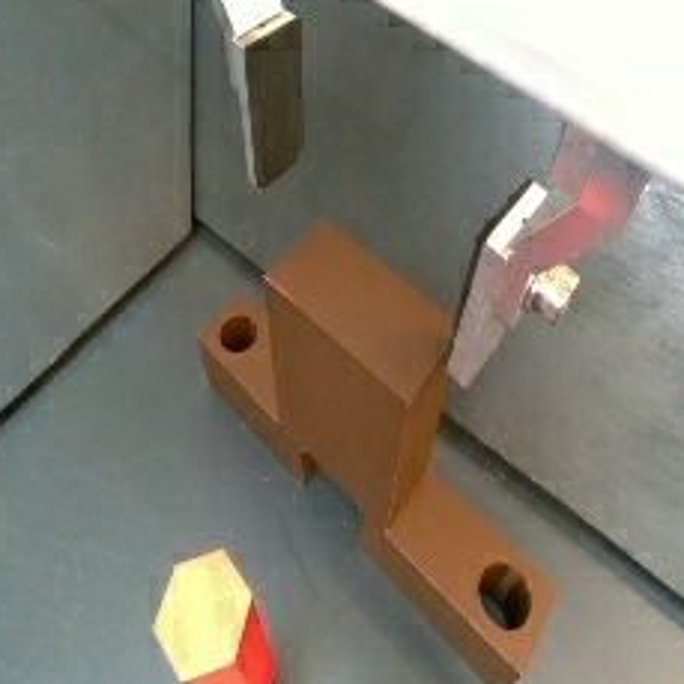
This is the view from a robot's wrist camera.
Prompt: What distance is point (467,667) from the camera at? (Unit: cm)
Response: 19.3 cm

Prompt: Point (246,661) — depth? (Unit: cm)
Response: 11.2 cm

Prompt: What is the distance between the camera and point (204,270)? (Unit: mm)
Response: 301 mm

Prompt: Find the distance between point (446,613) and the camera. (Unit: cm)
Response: 18.3 cm

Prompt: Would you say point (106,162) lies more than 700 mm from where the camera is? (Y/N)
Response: N

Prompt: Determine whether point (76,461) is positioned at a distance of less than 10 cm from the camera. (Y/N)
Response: N

